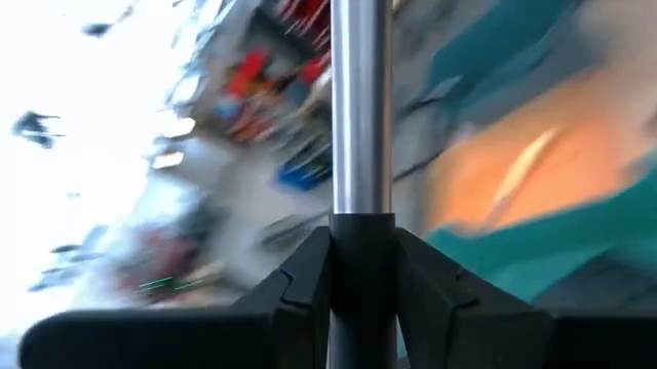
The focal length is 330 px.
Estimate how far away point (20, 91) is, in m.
2.94
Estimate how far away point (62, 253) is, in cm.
304.3
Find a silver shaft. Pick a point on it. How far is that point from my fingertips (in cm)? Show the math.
Where the fingertips would meet: at (362, 245), depth ~ 11.0 cm
Silver shaft: at (361, 16), depth ~ 9.0 cm
Ahead = object depth - fingertip depth = 9.0 - 11.0 = -2.0 cm
Right of the fingertips ~ -0.2 cm
Down from the fingertips ~ -6.6 cm
Total distance = sqrt(ahead**2 + right**2 + down**2) = sqrt((-2.0)**2 + (-0.2)**2 + (-6.6)**2) = 6.9 cm
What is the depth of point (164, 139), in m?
3.44
